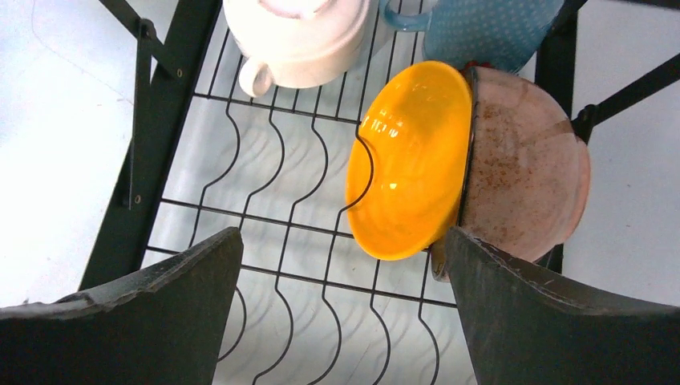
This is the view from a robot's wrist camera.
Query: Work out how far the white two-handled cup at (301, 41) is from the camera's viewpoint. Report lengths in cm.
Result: The camera is 23.5 cm from the white two-handled cup at (301, 41).
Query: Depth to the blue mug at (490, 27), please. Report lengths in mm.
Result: I'd say 212 mm.
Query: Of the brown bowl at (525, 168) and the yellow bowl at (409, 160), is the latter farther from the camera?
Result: yes
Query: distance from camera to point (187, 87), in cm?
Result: Roughly 26.5 cm.
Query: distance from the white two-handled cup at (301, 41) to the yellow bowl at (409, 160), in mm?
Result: Somewhere around 110 mm.
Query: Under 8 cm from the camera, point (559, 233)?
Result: no
